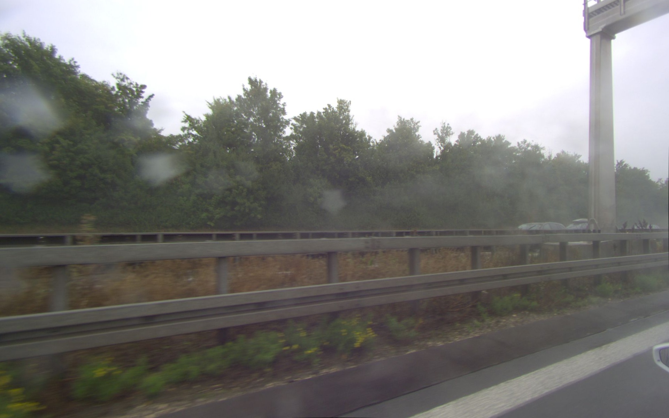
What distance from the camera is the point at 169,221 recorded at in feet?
83.9

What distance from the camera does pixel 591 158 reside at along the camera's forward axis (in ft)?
35.5

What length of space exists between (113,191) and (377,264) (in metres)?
23.8

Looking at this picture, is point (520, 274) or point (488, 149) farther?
point (488, 149)

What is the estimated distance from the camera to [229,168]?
27156 mm

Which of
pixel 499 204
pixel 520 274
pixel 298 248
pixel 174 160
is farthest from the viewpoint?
pixel 499 204

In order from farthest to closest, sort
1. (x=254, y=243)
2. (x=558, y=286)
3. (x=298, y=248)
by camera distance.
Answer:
(x=558, y=286) > (x=298, y=248) > (x=254, y=243)

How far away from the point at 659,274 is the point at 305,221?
25.2 meters

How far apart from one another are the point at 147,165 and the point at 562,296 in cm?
2689

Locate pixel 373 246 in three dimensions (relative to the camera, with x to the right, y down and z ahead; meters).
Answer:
(0.48, 0.44, 4.51)

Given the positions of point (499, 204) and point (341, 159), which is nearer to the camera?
point (341, 159)

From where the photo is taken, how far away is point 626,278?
7874 millimetres

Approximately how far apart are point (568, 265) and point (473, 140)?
43160 mm

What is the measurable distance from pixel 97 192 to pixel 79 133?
3861 millimetres

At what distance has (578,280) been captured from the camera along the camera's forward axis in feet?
24.2

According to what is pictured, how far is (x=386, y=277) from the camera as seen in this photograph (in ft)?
17.0

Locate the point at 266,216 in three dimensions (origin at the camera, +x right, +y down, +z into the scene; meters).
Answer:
(-6.01, 0.42, 29.22)

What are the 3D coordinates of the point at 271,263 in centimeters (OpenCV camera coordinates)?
(-103, 78, 538)

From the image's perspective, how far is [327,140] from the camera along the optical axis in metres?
34.6

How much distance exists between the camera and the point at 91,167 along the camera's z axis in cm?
2276

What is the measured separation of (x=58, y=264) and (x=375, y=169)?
35050 millimetres

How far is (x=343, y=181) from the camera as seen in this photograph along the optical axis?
3408 cm

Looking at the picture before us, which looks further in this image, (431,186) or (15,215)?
(431,186)
